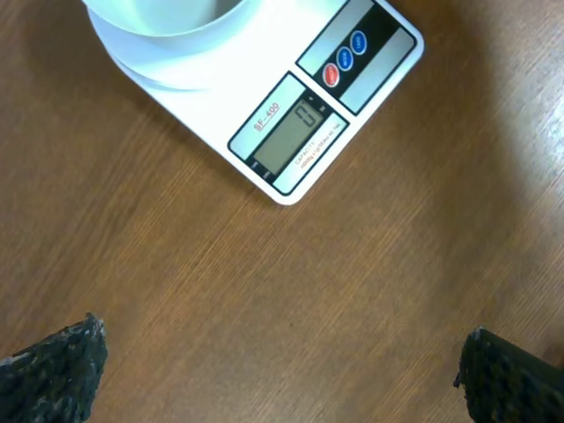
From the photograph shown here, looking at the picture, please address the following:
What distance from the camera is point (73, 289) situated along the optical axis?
29.0cm

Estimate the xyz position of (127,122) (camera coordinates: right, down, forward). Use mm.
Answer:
(-117, -67, 290)

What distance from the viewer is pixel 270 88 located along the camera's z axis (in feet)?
0.852

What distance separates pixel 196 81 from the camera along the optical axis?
0.825ft

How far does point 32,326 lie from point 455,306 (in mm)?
314

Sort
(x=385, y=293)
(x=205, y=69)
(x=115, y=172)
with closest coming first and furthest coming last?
(x=205, y=69)
(x=385, y=293)
(x=115, y=172)

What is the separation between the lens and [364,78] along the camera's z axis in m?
0.260

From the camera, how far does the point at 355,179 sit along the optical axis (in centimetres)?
27.4

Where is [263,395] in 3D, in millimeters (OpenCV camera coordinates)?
(-13, 133, 275)

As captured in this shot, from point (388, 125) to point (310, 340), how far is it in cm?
16.4

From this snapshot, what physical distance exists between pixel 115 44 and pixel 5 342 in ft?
0.781

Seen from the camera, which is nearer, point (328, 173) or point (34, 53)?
point (328, 173)

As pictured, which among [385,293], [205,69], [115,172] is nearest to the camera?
[205,69]

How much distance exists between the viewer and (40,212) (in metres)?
0.294

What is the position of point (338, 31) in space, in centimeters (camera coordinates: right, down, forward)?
(3.9, -12.3, 25.8)

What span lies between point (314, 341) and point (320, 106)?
16.6cm

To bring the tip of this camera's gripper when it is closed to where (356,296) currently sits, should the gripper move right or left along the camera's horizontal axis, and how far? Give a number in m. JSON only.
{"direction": "right", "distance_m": 0.052}

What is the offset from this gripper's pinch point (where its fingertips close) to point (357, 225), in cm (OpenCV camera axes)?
(5.3, -2.4, 17.8)

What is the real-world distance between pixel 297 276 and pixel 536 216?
173 millimetres

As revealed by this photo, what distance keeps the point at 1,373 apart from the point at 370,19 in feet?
0.891

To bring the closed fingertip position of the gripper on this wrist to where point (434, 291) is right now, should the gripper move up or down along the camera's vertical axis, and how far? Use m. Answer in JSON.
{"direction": "down", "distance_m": 0.023}

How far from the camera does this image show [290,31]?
0.848ft

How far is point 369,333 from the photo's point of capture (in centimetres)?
27.0

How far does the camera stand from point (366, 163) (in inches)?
10.78

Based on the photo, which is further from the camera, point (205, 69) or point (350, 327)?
point (350, 327)

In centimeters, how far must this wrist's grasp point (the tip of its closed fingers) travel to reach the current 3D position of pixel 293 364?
19.4
